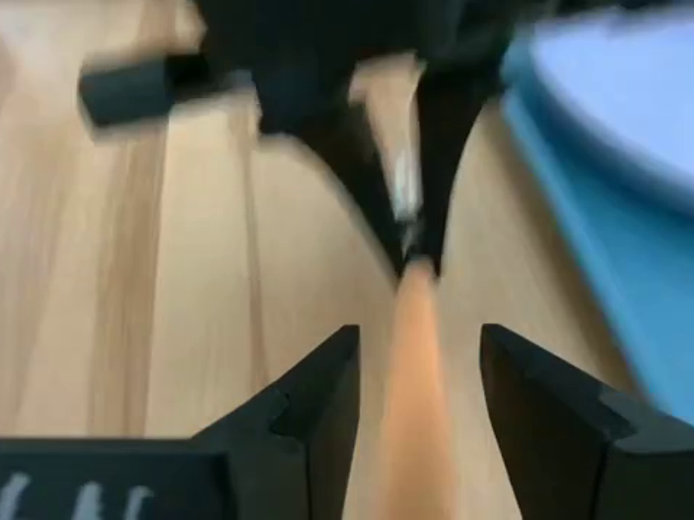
camera to the surface at x=476, y=351 longer than camera to the surface at x=388, y=104? Answer in JSON.
Answer:
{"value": false}
What depth would a depth sensor at the camera report for the surface at x=414, y=272? (in metres) Answer in JSON.
Answer:
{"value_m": 0.168}
Does the surface at x=166, y=405 appear closer to the camera than the surface at x=395, y=143 in this picture? Answer in JSON.
Answer:
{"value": true}
Compute the depth of the surface at x=51, y=402 in camera coordinates. (in metres) Answer in JSON.
Answer:
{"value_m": 0.178}
Less than 0.3 m from the camera: is that where the surface at x=57, y=370 is? Answer in JSON.
Answer:
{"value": true}
How distant is the surface at x=414, y=272 from the surface at x=476, y=351? (in metres) Answer in JSON.
Answer:
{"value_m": 0.051}
how far is it the surface at x=51, y=402 to the surface at x=388, y=104
(in metres) Answer in JSON.
Answer:
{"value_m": 0.221}
